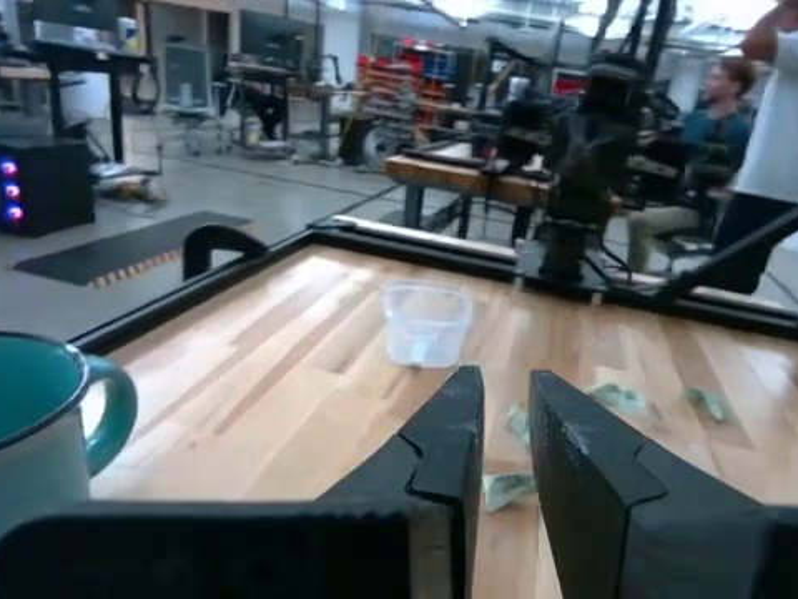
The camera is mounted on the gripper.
Is the gripper currently to the right of the container at (x=416, y=340), so that it must move left? Return a boolean.
Answer: true
What translation, sideways and vertical only, points the jaws at the teal mug at (x=14, y=458) in cm? Digits only. Count right and up as positive.
Answer: [-18.8, -7.3]
How far must the jaws travel forward to reach the level of the container at (x=416, y=340) in cm? Digits only.
Answer: 35.5
Does the TCP fall short of the teal mug at (x=14, y=458) after 6 cm along its heading? Return a boolean.
Answer: true
